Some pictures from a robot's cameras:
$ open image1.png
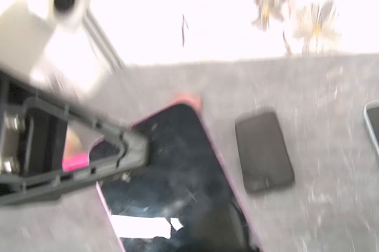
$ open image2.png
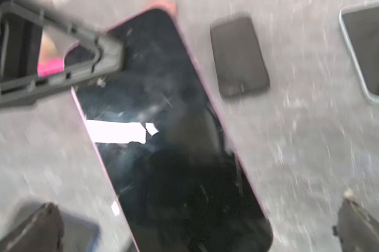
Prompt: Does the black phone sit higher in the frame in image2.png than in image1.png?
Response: yes

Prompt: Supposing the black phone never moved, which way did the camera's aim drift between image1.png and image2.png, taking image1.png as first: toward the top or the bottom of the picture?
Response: the bottom

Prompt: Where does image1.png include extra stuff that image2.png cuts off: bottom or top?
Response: top

